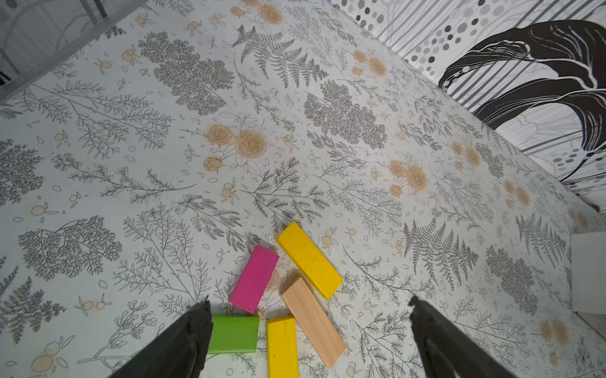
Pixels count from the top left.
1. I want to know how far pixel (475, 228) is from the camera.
Roughly 38.3 centimeters.
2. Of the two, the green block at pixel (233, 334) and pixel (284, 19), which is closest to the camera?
The green block at pixel (233, 334).
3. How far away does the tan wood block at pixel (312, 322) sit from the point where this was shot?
Roughly 23.9 centimeters.
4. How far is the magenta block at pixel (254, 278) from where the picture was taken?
Roughly 23.2 centimeters.
